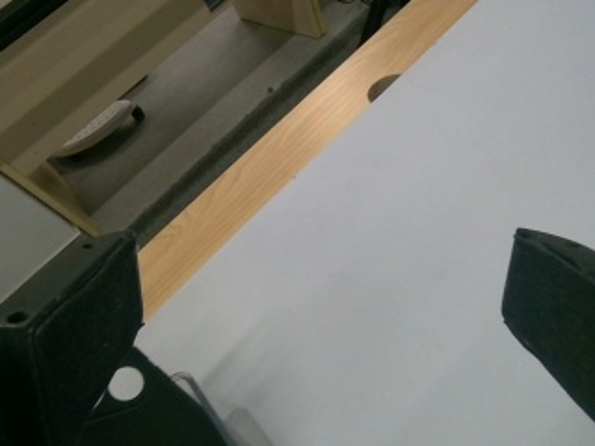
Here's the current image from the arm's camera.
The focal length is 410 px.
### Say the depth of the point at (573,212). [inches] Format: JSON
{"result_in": 11}

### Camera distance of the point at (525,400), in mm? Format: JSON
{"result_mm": 221}

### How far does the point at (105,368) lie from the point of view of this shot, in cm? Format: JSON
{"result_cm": 8}

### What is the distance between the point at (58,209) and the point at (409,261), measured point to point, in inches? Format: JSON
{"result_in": 51}

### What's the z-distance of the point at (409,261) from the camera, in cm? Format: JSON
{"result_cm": 29}

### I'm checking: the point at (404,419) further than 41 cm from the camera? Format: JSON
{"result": false}

